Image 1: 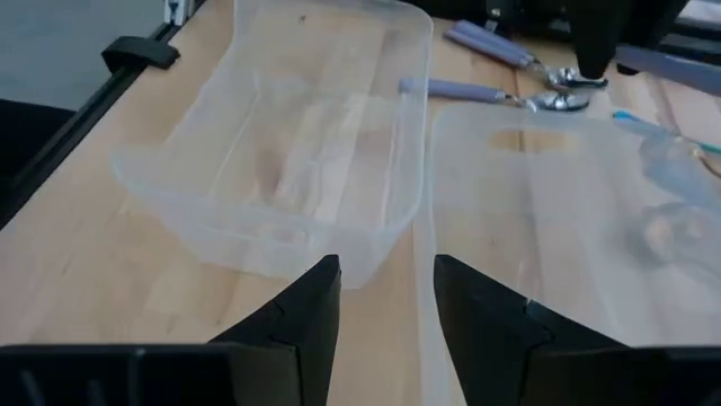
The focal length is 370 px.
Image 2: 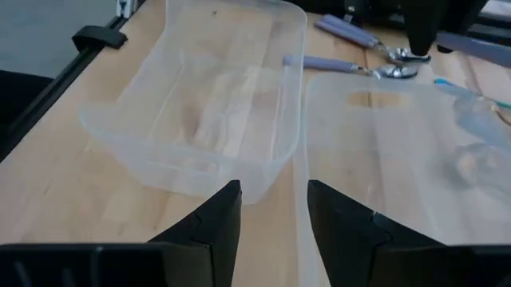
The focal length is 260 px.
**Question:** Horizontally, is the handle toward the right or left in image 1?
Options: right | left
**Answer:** right

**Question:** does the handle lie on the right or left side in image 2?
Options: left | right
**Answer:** right

